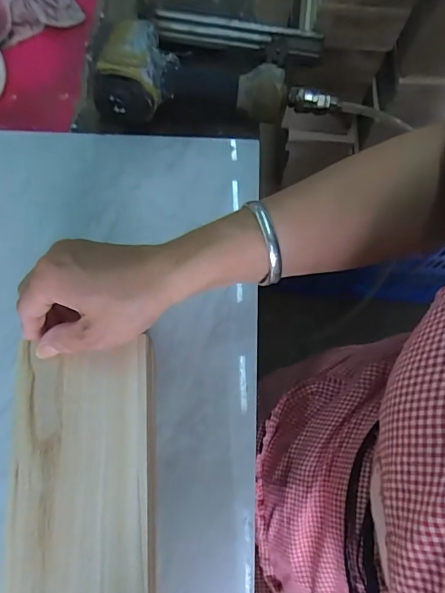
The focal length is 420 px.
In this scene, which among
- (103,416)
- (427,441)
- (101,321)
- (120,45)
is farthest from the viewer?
(120,45)

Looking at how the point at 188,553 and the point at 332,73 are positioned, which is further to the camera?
the point at 332,73

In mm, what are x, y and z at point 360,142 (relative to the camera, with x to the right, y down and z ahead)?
(208, -230, 700)

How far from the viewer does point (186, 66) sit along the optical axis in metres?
0.496

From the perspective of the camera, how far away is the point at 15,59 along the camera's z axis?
531 mm

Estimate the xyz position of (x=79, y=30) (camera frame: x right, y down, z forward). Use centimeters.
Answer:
(-18.0, -32.4, 55.7)

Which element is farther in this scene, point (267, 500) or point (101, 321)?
point (267, 500)

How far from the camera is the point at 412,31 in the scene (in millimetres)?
542

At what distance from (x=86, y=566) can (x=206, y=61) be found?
1.682 ft

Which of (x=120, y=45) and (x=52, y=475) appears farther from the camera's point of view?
(x=120, y=45)

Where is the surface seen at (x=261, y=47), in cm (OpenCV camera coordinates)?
(4.0, -27.5, 51.8)

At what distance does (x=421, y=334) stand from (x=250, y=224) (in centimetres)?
12.7

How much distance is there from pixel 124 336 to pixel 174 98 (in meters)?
0.302

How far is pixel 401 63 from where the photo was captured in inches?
22.77

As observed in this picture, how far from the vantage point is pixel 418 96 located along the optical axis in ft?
2.011

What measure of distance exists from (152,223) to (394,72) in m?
0.384

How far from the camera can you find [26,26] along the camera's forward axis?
54.9cm

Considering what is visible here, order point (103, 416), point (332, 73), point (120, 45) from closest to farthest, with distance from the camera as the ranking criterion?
point (103, 416) → point (120, 45) → point (332, 73)

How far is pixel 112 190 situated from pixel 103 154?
48mm

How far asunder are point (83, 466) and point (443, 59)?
2.006ft

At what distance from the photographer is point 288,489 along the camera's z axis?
1.250 feet

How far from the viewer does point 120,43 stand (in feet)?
1.499

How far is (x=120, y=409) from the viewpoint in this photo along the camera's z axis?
1.018ft
